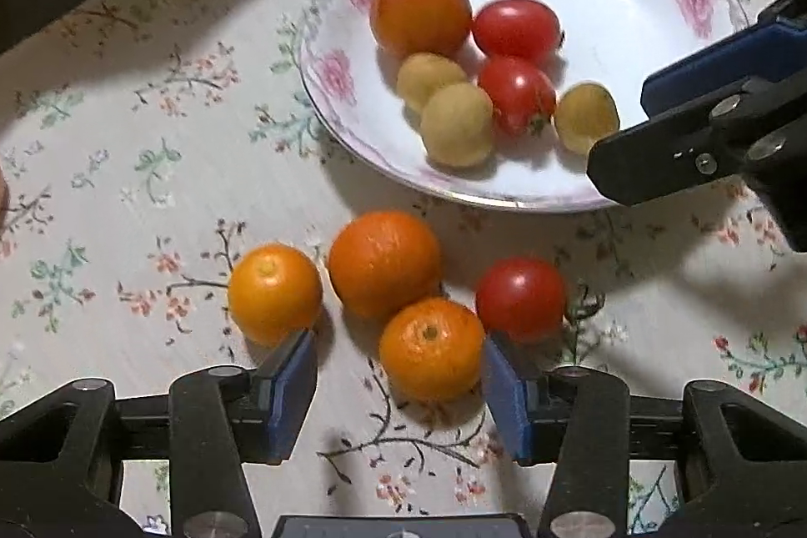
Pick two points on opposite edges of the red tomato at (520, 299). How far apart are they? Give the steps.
Physical span ~ 2.8 cm
Edge pixels: (476, 296), (566, 303)
Span in the image = sqrt((566 - 476)**2 + (303 - 296)**2) = 90 px
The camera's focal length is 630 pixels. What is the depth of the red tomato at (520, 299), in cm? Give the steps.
Distance from the camera = focal length * physical span / span in the image = 630 * 2.8 / 90 = 19.6 cm
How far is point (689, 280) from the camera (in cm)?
19.9
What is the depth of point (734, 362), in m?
0.181
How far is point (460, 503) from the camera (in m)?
0.170
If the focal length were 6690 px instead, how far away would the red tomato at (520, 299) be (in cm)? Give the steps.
Distance from the camera = focal length * physical span / span in the image = 6690 * 2.8 / 90 = 208.1 cm
